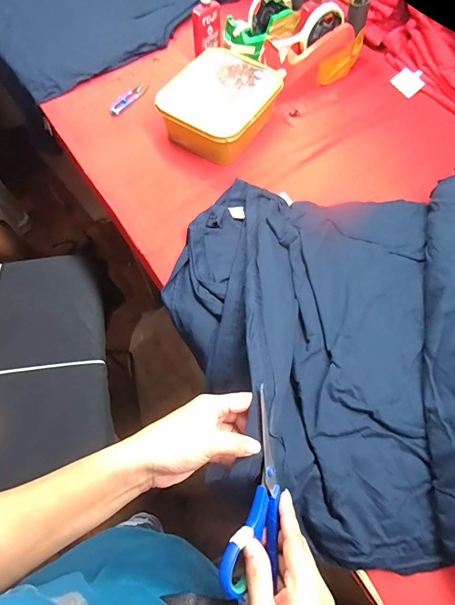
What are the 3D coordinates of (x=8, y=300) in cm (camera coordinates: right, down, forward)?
(-42.2, -0.3, 68.4)

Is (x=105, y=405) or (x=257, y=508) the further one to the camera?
(x=105, y=405)

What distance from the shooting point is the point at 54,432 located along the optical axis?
0.624m

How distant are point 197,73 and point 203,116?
0.300 ft

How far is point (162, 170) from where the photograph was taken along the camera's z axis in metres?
0.617

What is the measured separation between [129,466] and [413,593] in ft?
1.130

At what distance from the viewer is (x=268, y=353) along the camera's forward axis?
0.380m

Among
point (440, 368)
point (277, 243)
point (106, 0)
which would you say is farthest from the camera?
point (106, 0)

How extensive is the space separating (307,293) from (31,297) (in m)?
0.532

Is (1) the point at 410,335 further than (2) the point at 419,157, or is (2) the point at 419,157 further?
(2) the point at 419,157

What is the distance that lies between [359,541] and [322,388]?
16.8 centimetres

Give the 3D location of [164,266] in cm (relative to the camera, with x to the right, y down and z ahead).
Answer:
(-9.7, -5.4, 53.6)

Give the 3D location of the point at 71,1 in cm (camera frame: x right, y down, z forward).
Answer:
(-36.0, -69.7, 83.3)

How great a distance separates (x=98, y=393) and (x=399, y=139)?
0.728m

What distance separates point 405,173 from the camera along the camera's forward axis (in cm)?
59.8

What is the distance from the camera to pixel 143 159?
2.045ft

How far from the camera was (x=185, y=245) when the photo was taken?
0.548 metres

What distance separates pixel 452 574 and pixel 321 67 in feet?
2.698

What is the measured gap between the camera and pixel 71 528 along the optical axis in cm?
28.4

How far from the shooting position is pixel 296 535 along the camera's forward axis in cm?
29.4

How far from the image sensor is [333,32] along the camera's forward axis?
2.139 feet

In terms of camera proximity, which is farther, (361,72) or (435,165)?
(361,72)

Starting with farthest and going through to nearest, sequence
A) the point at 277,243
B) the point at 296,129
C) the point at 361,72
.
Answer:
the point at 361,72
the point at 296,129
the point at 277,243
